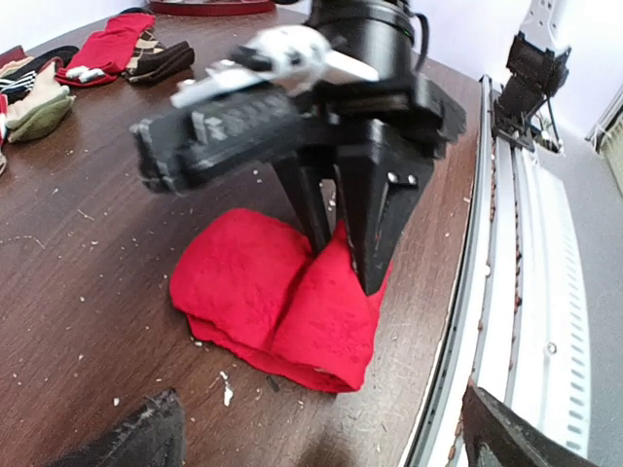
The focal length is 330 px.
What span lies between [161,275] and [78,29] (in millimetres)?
590

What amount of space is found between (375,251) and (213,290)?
8.3cm

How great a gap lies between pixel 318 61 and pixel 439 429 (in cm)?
18.0

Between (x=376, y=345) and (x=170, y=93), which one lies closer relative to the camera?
(x=376, y=345)

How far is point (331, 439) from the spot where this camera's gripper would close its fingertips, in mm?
61

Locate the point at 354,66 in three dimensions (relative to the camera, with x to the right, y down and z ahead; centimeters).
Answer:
(1.3, -6.8, 11.4)

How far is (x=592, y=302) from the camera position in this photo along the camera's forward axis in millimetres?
226

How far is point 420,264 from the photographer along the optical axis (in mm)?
216

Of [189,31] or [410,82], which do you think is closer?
[410,82]

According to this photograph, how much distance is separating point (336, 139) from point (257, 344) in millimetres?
101

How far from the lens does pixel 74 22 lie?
0.399 m

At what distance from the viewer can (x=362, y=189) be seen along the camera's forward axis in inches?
5.26

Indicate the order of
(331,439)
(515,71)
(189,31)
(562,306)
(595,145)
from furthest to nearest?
(595,145) > (189,31) > (515,71) > (562,306) > (331,439)

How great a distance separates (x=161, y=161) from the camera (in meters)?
0.078

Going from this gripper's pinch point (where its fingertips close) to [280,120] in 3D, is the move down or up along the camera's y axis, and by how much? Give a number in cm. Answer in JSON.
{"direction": "up", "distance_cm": 9.1}

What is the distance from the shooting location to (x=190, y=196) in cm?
21.1

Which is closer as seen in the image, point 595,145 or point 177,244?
point 177,244

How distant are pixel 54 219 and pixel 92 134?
0.101 meters

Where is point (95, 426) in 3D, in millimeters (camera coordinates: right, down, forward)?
(-107, 87, 113)

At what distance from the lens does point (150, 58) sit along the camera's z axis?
281mm

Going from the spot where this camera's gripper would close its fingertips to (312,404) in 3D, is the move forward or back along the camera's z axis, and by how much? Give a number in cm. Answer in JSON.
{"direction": "forward", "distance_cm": 5.4}

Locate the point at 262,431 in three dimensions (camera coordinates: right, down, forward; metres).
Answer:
(-0.027, 0.088, 0.134)

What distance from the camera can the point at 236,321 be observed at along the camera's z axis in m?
0.154

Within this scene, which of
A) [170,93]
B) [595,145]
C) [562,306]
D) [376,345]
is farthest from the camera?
[595,145]

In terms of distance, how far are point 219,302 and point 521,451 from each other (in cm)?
14.1

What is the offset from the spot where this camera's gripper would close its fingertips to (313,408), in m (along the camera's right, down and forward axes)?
(-0.004, 0.028, 0.053)

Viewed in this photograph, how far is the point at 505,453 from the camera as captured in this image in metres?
0.064
